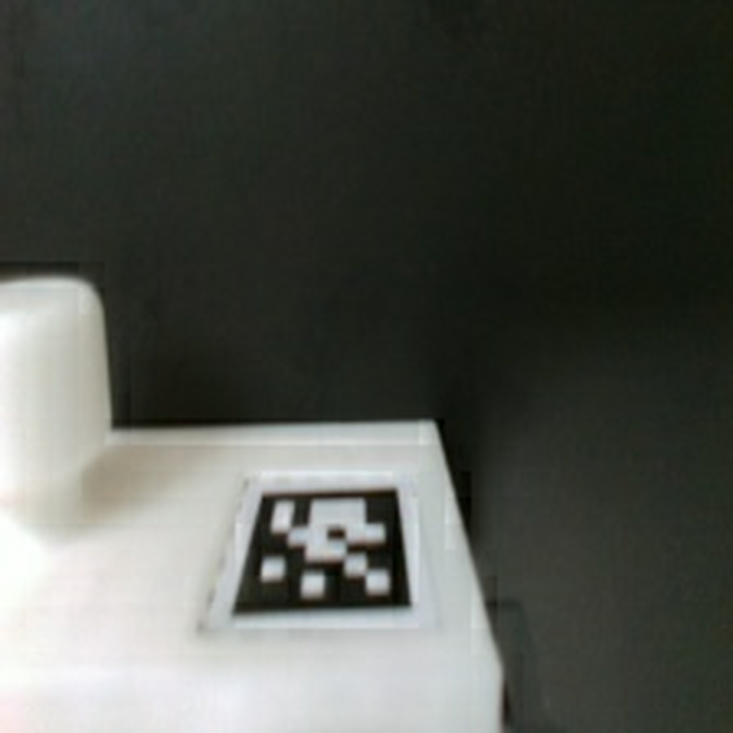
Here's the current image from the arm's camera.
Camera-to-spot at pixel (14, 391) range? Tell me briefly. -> It's 2.5 inches away.
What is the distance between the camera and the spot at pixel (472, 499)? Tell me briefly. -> Approximately 4.2 inches.
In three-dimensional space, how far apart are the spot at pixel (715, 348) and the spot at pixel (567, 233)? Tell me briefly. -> Approximately 1.3 inches.
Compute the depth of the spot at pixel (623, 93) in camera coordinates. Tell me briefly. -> 3.7 inches from the camera.
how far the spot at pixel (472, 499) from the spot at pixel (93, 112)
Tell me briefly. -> About 3.3 inches.
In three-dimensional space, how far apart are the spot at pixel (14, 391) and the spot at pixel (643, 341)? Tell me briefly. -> Best guess: 4.1 inches.
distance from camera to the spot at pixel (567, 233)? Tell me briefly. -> It's roughly 3.9 inches from the lens.
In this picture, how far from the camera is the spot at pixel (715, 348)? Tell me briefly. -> About 4.0 inches.
